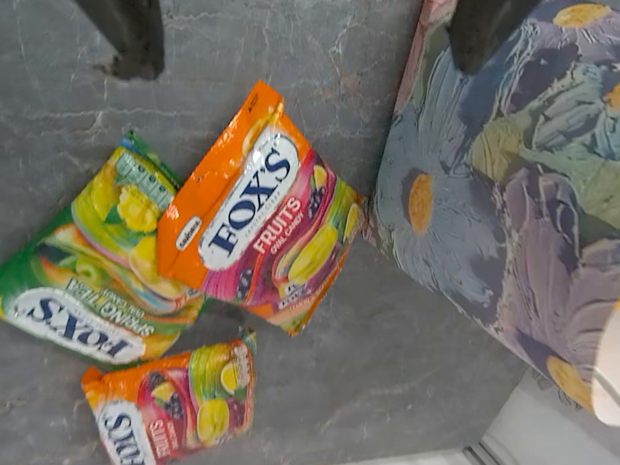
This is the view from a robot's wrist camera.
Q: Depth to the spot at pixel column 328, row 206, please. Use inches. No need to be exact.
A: Approx. 14 inches.
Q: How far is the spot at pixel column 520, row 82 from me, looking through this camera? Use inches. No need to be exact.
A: Approx. 9 inches.
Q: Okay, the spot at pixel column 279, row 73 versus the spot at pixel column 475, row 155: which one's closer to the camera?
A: The spot at pixel column 475, row 155.
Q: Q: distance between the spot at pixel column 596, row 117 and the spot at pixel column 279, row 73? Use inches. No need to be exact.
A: Approx. 8 inches.
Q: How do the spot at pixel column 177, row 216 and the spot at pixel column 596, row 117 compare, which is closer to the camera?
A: The spot at pixel column 596, row 117.
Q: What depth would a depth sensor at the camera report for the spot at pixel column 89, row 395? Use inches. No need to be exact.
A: Approx. 13 inches.
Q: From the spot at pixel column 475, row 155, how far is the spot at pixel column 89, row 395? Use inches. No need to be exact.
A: Approx. 12 inches.
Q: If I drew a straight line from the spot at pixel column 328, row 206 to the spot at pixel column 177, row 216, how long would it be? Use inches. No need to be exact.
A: Approx. 4 inches.
